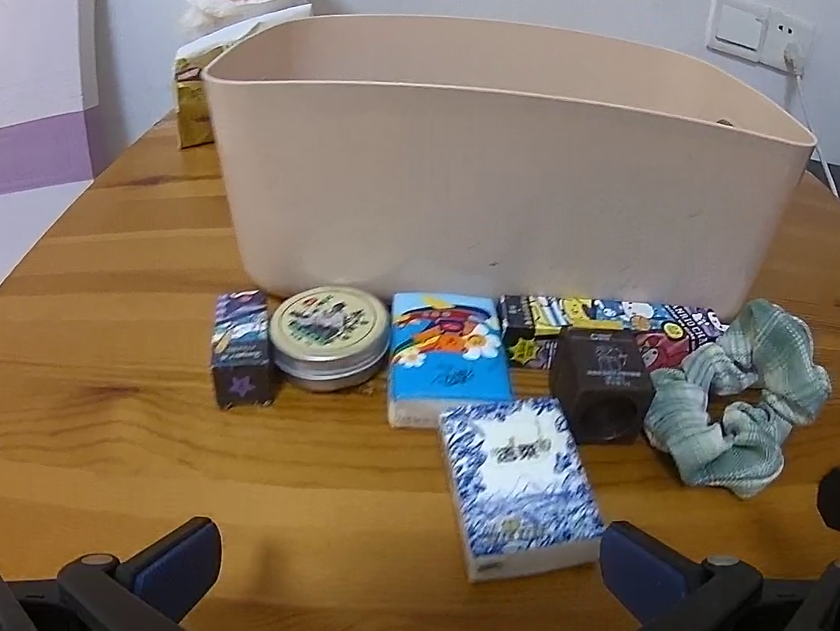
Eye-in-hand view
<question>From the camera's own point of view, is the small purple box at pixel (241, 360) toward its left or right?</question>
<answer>left</answer>
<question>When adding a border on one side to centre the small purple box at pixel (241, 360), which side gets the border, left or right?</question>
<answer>left</answer>
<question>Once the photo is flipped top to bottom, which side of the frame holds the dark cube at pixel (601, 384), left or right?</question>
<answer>right</answer>
